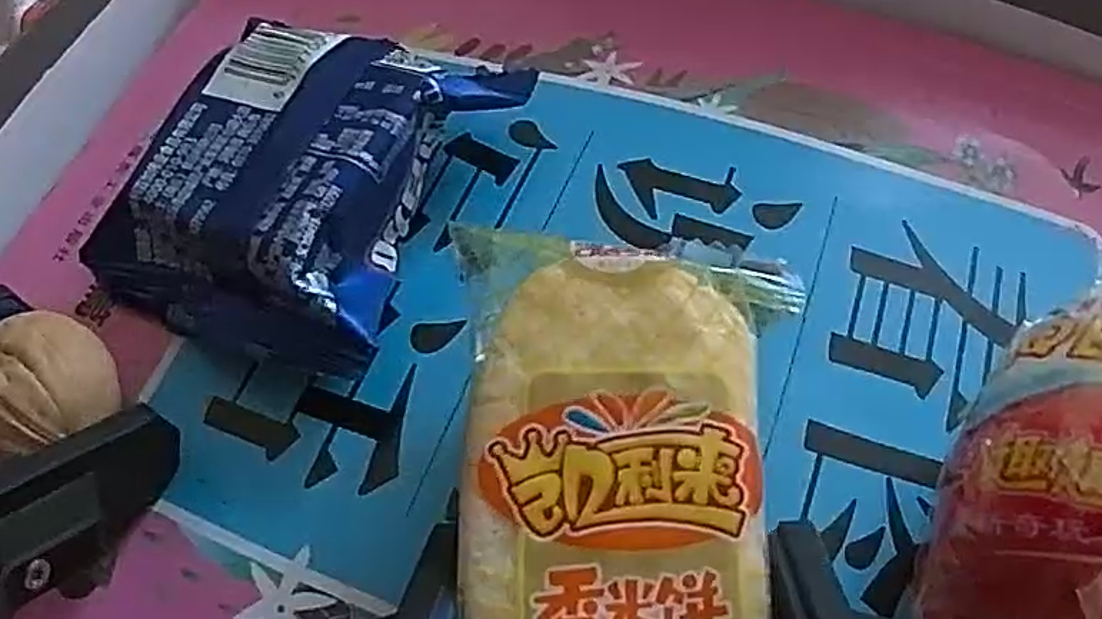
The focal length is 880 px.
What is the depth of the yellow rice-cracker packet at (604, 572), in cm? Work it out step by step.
Real span ≈ 3.8 cm
Endpoints: (461, 569), (766, 577)
Span in the image = √((766 - 461)² + (577 - 569)²) = 305 px
Distance from the camera = focal length × real span / span in the image = 880 × 3.8 / 305 = 11.0 cm
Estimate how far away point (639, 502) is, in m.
0.108
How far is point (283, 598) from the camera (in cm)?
12.8
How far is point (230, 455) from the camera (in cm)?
14.0
